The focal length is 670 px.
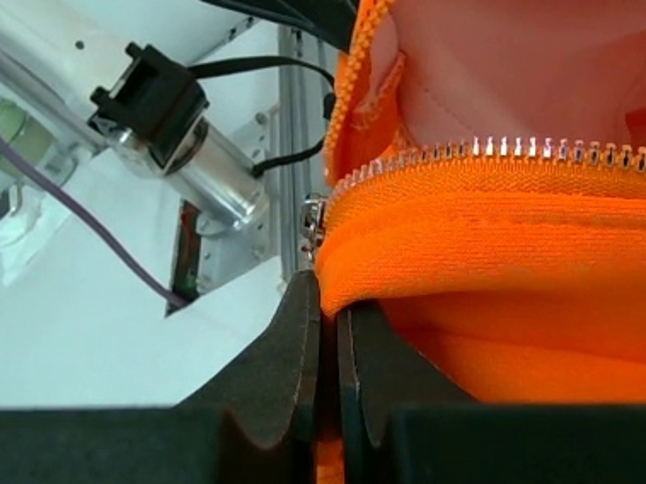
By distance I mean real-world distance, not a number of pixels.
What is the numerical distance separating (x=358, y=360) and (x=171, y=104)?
0.46 meters

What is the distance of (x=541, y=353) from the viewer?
13.0 centimetres

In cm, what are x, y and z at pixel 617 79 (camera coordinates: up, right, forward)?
(4.5, 8.1, 17.9)

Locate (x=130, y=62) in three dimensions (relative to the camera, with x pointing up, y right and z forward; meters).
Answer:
(0.137, -0.147, 0.507)

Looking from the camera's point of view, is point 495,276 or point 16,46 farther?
point 16,46

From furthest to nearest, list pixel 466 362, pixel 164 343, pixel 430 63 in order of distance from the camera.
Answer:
pixel 164 343, pixel 430 63, pixel 466 362

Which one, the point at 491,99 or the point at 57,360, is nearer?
the point at 491,99

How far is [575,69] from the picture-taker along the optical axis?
17.2 cm

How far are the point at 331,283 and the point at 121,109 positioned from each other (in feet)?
1.39

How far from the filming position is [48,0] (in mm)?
487

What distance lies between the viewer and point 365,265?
11.4 centimetres

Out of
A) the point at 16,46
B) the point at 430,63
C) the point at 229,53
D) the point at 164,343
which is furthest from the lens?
the point at 229,53

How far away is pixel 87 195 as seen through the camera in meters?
0.86

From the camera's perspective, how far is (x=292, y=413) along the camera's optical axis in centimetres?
7.6

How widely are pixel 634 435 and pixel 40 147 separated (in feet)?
3.14

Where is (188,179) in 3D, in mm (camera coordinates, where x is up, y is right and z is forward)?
(54, -115, 575)

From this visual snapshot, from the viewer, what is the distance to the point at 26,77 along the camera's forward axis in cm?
83.7

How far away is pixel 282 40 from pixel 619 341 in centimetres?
69.7

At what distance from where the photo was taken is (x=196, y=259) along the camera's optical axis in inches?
24.31

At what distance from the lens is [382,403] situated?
80 mm

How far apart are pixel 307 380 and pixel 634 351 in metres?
0.07

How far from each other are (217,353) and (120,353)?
131 millimetres

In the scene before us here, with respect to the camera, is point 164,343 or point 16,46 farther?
point 164,343
